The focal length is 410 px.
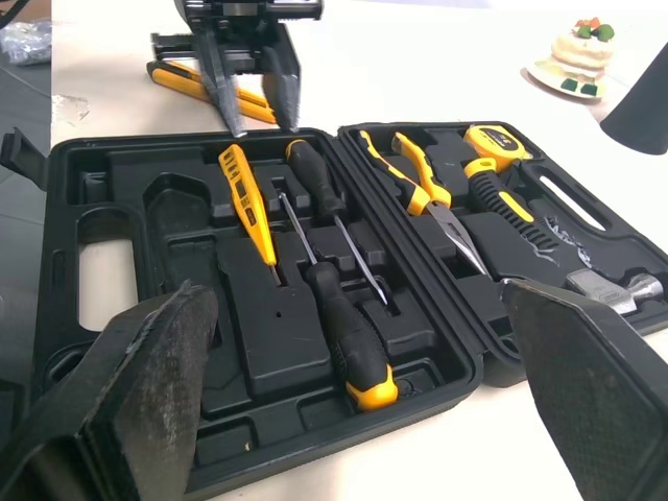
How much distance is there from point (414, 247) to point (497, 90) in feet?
1.298

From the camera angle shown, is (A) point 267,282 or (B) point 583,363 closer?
(B) point 583,363

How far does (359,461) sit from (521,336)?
4.77 inches

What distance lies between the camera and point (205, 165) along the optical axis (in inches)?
11.15

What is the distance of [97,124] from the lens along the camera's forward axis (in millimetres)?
331

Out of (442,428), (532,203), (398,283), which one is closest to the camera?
(442,428)

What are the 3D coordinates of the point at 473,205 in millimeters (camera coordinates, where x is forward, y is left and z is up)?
(313, -107, 37)

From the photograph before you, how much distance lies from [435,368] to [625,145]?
17.89 inches

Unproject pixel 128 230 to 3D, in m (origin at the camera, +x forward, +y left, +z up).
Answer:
(0.240, 0.121, 0.014)

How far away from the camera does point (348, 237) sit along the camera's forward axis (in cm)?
26.0

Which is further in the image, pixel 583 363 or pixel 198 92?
pixel 198 92

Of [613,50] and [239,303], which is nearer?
[239,303]

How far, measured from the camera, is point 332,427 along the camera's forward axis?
0.168 meters

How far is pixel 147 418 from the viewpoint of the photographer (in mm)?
62

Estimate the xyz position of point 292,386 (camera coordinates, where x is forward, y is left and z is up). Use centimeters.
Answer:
(19.1, 1.9, -6.2)

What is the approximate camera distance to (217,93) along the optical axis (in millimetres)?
232

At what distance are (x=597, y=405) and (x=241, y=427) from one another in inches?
5.98

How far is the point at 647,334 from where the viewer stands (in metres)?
0.244

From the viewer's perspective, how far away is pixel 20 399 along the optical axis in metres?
0.152

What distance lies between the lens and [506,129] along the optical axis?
1.294ft

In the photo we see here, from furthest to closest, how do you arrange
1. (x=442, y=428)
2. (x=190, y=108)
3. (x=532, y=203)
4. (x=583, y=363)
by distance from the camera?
(x=190, y=108), (x=532, y=203), (x=442, y=428), (x=583, y=363)

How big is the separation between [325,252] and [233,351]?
0.265ft

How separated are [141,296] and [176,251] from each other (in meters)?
0.049
